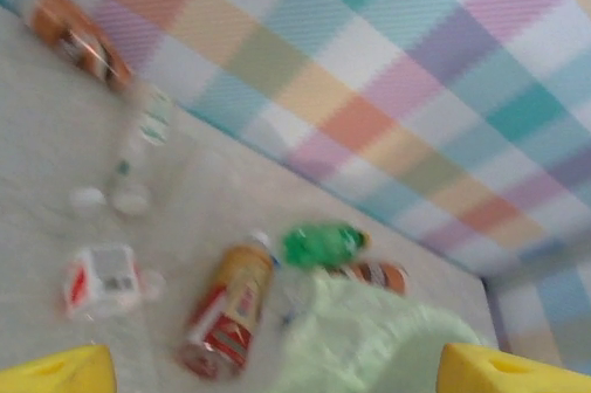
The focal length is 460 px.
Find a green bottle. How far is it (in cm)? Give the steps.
Pixel: (329, 245)
Edges: (324, 222), (327, 265)
Size in the image = √((327 - 324)² + (265 - 222)²) = 43 px
True size ≈ 6.1 cm
Distance = focal length · true size / size in the image = 460 · 6.1 / 43 = 65.3 cm
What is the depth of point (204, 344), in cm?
42.9
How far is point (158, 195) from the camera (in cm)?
55.6
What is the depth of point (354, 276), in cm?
64.7
